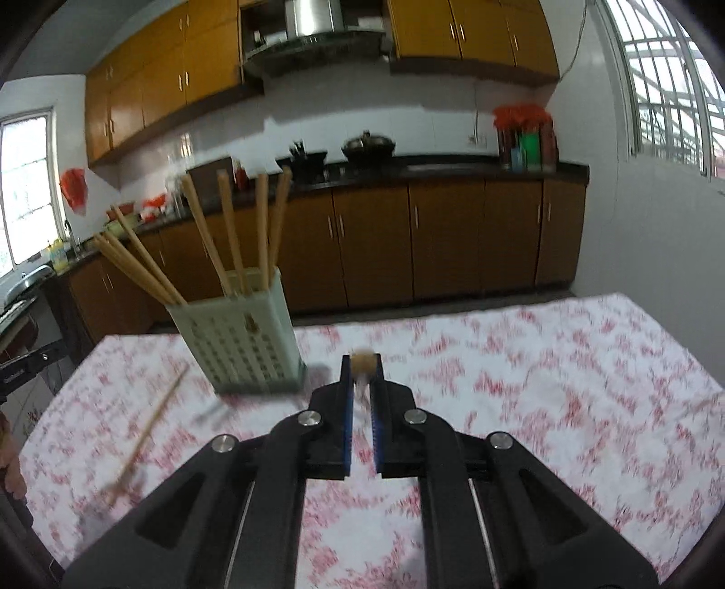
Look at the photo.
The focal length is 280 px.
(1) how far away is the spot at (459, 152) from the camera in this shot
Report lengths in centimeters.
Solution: 170.4
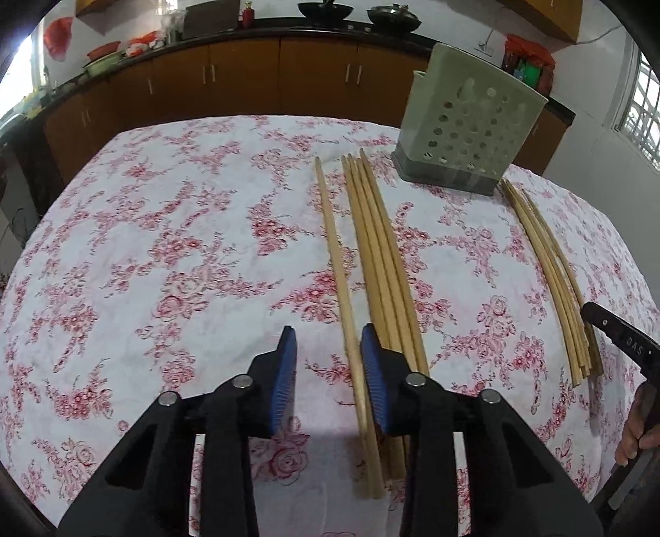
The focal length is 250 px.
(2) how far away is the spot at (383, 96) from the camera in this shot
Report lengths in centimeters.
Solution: 111.4
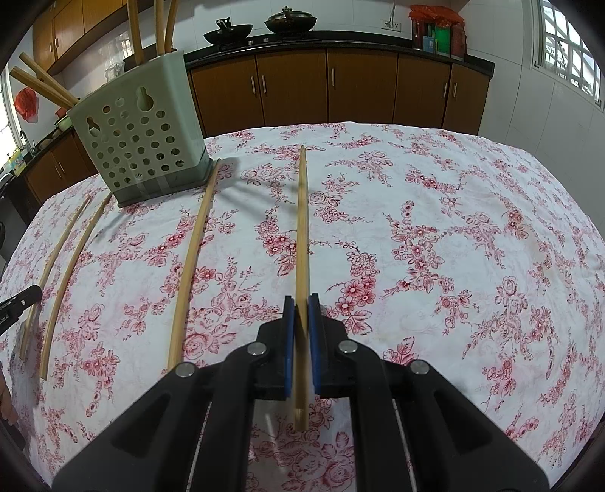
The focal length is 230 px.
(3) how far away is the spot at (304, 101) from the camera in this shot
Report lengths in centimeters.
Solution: 115.3
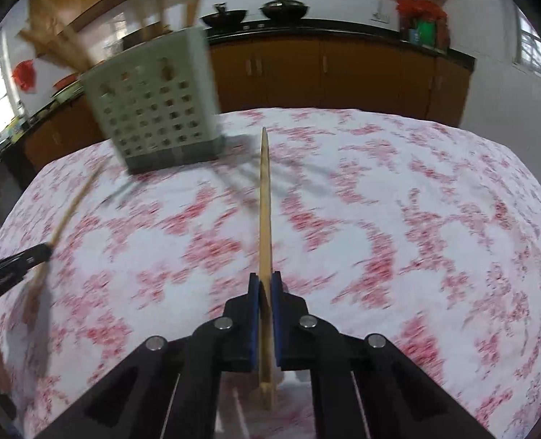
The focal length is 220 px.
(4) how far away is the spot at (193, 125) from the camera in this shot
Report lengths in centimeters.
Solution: 20.2
